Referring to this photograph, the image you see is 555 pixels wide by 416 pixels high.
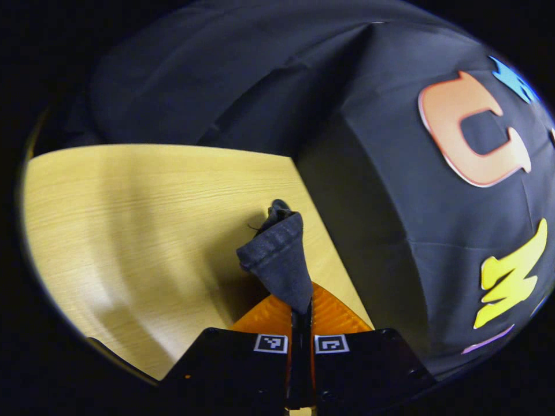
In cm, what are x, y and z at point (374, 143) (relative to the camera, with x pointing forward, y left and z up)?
(29.3, -17.7, 14.0)

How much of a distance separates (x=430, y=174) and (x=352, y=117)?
0.642ft

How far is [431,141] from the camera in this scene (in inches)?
8.96

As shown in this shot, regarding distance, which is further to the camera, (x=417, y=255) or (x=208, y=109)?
(x=208, y=109)

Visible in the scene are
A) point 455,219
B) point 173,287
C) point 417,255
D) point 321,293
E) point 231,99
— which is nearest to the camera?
point 321,293

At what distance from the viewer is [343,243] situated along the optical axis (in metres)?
0.398

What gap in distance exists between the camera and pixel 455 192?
0.217 meters

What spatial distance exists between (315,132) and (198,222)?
1.065ft

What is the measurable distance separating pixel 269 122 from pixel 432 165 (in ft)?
1.337

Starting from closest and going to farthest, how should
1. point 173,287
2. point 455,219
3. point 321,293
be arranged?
point 321,293
point 173,287
point 455,219

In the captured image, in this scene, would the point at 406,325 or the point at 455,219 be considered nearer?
the point at 455,219

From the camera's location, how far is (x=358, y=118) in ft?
0.980

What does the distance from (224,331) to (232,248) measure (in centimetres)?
15.6

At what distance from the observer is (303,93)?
1.209ft

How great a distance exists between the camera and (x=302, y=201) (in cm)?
40.6

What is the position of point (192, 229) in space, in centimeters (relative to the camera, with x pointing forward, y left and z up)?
(19.6, 9.9, -2.7)

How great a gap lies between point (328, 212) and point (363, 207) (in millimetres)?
91

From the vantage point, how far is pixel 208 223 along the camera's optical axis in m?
0.215

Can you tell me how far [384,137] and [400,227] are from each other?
0.199 metres

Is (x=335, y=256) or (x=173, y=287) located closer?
(x=173, y=287)

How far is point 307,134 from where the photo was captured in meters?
0.398

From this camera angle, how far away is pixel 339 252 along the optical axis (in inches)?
16.29

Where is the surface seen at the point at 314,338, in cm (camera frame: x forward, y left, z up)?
(6.4, -1.4, -6.9)
